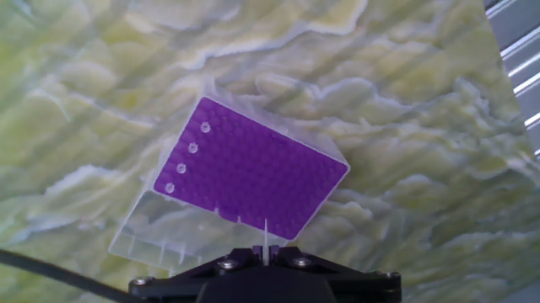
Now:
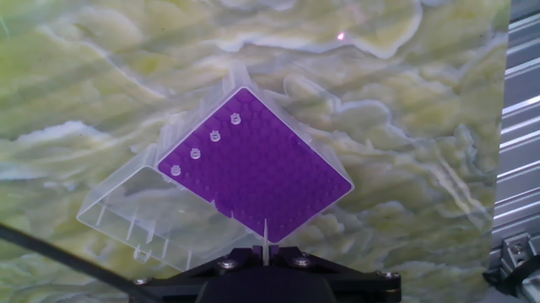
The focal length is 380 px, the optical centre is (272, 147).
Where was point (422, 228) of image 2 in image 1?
[459, 197]
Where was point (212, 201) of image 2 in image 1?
[215, 210]
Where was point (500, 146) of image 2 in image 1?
[515, 90]
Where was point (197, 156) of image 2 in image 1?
[184, 170]
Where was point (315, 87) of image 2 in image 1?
[288, 80]
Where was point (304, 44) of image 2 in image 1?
[261, 43]
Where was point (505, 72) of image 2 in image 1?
[487, 12]
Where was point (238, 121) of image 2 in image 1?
[208, 129]
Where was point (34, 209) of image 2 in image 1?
[77, 252]
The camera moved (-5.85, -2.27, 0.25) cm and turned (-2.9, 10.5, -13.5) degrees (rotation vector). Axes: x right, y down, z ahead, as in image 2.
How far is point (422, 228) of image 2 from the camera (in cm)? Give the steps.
Match in image 1: (459, 197)
Lens distortion: small
Without the rotation = (459, 197) rotated by (2.9, -10.5, 13.5) degrees = (365, 206)
Parallax in x = 365 - 422 = -57 px
Pixels from centre = 365 - 272 = 93 px
Depth = (focal length * move right - pixels from centre * move ahead) / parallax = (380 * (-5.85) - 93 * 0.25) / (-57) = (-2223 - 23.25) / (-57) = -2246.25 / (-57) = 39.4 cm
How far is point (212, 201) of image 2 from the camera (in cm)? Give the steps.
Match in image 1: (215, 210)
Lens distortion: small
Without the rotation = (215, 210) rotated by (2.9, -10.5, 13.5) degrees = (130, 169)
Parallax in x = 130 - 212 = -82 px
Pixels from centre = 130 - 272 = -142 px
Depth = (focal length * move right - pixels from centre * move ahead) / parallax = (380 * (-5.85) - (-142) * 0.25) / (-82) = (-2223 - (-35.5)) / (-82) = -2187.5 / (-82) = 26.7 cm
